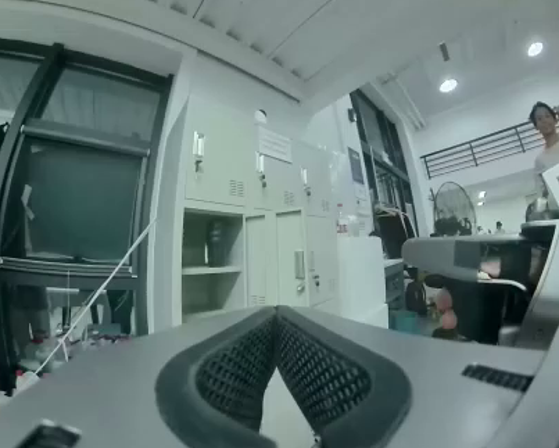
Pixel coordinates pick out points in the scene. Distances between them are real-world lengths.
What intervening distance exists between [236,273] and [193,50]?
5.836 feet

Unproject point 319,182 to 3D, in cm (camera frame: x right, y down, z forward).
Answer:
(25.7, -26.4, 130.4)

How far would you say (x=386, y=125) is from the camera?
4.976 meters

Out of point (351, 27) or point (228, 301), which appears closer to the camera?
point (228, 301)

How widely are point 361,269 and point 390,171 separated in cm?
367.8

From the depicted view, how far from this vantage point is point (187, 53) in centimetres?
129.6

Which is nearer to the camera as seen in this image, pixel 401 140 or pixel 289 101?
pixel 289 101

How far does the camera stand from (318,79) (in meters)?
2.032

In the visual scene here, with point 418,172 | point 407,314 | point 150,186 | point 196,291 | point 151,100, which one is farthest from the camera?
point 418,172

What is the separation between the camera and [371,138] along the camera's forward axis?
3.974 meters

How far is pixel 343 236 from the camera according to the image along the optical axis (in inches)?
54.24

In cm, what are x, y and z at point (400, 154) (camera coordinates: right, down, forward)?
(343.0, -191.3, 526.7)

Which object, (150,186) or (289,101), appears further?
(289,101)

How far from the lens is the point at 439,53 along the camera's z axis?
10.685 ft

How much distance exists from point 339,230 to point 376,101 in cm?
505.4

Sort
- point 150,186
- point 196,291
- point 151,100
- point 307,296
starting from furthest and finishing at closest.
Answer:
point 151,100
point 150,186
point 196,291
point 307,296

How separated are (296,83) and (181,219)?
2136 mm

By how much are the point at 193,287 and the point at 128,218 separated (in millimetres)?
698

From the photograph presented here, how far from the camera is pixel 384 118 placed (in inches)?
199.54

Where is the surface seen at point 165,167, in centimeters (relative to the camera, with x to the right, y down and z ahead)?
(-59.4, -29.0, 98.4)

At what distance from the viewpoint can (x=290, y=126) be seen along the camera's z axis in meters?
2.059

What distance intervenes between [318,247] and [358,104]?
13.301 ft

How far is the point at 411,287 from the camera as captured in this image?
2.777 m
